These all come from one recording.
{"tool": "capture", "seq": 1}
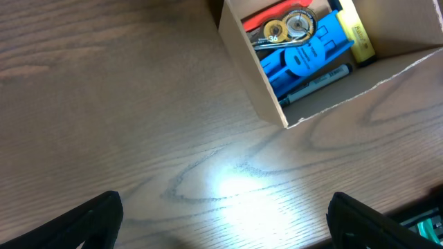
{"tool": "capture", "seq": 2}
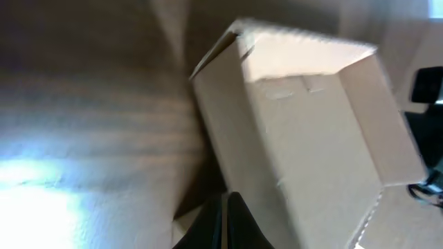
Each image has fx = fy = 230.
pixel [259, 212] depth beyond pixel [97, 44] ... 0.9 inches
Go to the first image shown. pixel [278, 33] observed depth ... 10.6 inches
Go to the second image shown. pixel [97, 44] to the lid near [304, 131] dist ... 5.5 inches
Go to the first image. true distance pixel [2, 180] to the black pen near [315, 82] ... 17.1 inches
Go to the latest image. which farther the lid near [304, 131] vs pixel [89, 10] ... the lid near [304, 131]
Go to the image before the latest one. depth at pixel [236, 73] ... 12.1 inches
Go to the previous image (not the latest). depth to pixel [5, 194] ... 11.7 inches
